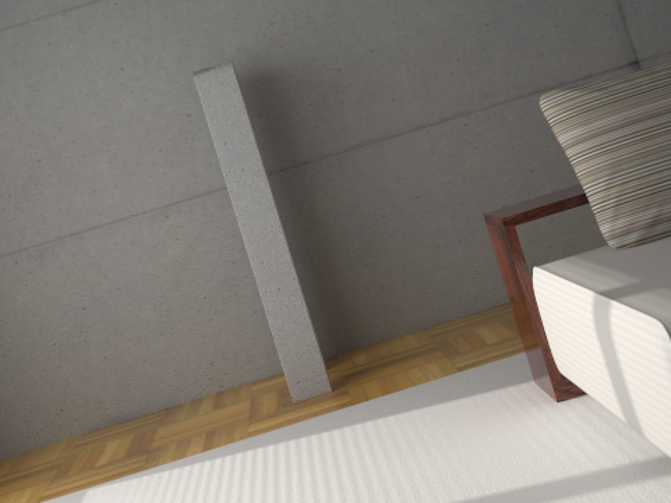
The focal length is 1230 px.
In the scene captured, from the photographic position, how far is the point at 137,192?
692 centimetres

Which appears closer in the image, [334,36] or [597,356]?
[597,356]

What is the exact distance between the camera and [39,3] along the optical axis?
268 inches

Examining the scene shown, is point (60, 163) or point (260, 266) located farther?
point (60, 163)

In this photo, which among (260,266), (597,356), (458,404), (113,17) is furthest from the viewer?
(113,17)

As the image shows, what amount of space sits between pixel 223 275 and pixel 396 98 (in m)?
1.40

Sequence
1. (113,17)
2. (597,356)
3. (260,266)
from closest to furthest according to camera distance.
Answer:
(597,356), (260,266), (113,17)

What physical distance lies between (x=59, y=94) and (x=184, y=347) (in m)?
1.59

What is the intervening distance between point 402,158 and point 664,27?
65.9 inches

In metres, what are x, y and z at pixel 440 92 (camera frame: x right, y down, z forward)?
(0.59, -0.90, 6.96)

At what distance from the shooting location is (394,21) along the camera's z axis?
6.91 meters

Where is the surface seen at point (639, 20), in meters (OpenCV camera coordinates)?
(1.73, -1.32, 6.98)

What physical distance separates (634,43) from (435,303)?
186 cm

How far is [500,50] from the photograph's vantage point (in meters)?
6.95

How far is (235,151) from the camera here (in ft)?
19.6

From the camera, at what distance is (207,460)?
5.47 metres

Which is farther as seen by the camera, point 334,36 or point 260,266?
point 334,36

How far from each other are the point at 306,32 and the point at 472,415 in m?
2.84

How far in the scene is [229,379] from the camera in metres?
7.03

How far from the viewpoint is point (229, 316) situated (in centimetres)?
700

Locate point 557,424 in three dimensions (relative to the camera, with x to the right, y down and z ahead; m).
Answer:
(0.77, 0.60, 4.41)

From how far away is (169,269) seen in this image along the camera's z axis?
696 centimetres

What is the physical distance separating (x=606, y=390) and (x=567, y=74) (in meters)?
3.46
